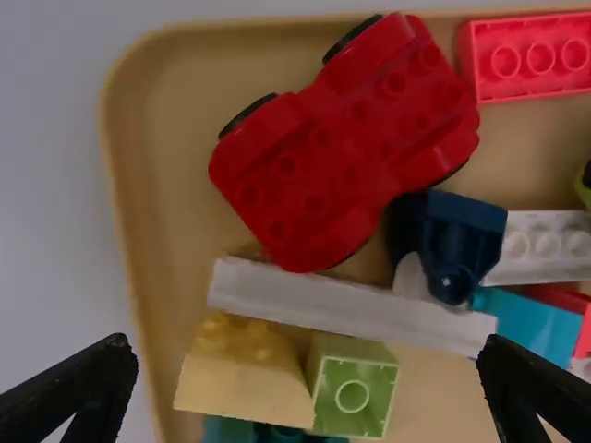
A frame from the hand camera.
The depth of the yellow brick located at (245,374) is 12 centimetres.
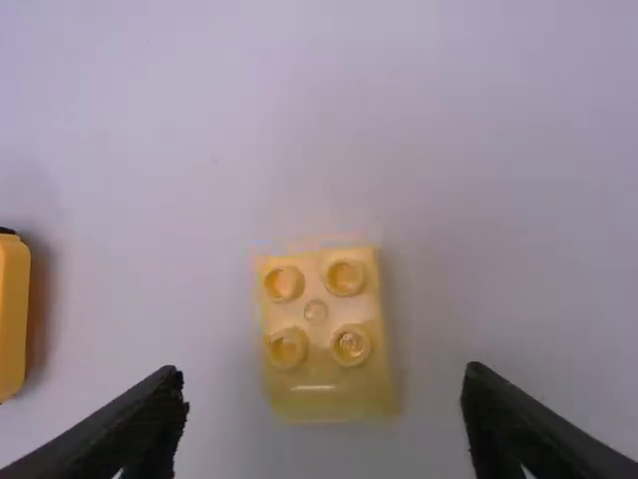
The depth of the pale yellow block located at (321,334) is 10 centimetres.
